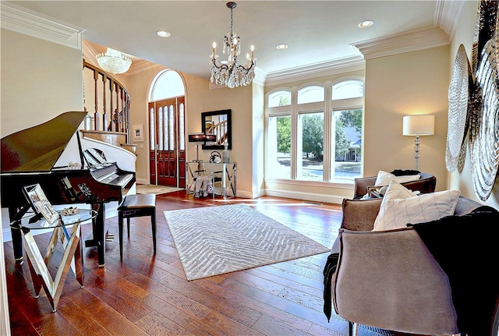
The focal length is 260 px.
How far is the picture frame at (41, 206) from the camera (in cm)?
209.0
